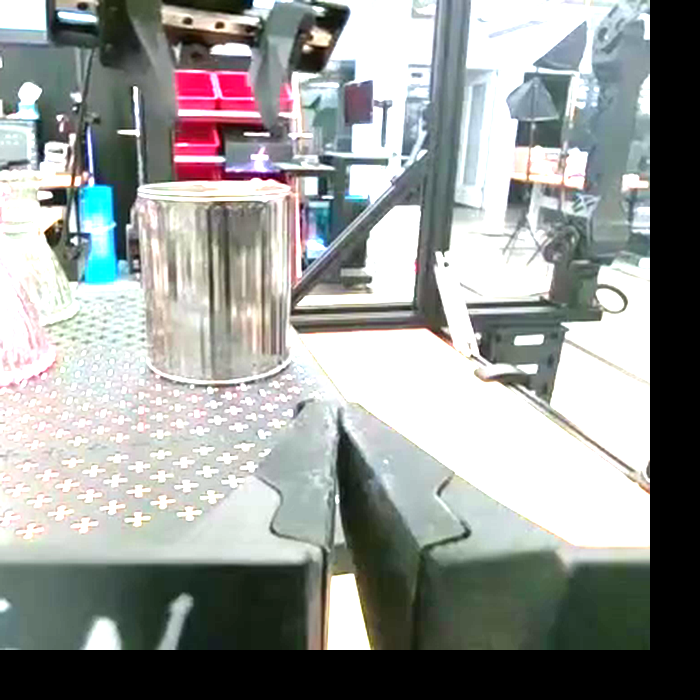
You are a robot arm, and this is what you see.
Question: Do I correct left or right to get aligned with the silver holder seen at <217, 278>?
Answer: left

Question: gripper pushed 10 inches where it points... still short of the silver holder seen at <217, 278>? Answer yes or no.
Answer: no

